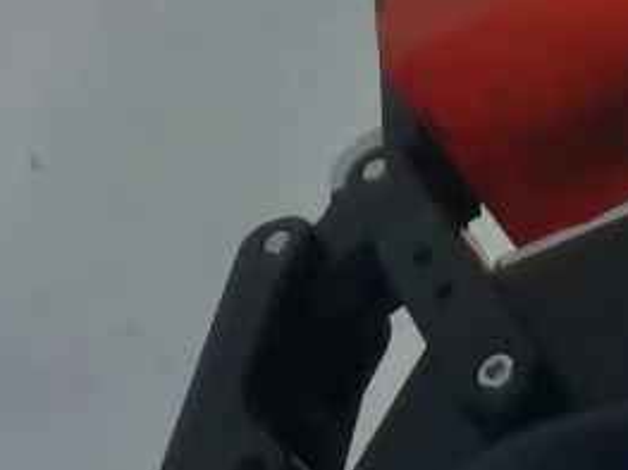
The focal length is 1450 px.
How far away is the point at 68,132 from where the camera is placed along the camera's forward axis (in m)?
0.42

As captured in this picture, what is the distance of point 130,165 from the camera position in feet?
1.40

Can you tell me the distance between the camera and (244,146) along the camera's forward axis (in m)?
0.43

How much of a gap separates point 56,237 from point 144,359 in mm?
57

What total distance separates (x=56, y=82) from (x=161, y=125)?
0.104 feet

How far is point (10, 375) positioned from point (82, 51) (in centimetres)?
12.5

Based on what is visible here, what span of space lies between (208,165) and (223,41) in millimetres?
42

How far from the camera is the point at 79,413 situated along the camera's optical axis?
19.21 inches

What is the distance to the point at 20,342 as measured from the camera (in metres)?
0.47

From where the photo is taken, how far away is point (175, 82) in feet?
1.35

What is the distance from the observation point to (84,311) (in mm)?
460

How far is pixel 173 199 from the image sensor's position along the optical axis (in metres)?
0.44

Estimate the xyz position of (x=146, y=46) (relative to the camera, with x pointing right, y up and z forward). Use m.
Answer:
(-0.046, 0.052, 0.403)

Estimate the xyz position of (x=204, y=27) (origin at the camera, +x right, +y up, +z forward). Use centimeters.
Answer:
(-3.0, 5.7, 40.0)

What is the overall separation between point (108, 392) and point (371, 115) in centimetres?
13.5

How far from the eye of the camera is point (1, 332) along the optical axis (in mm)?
463

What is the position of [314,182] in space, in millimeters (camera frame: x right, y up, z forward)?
(0, 16, 436)
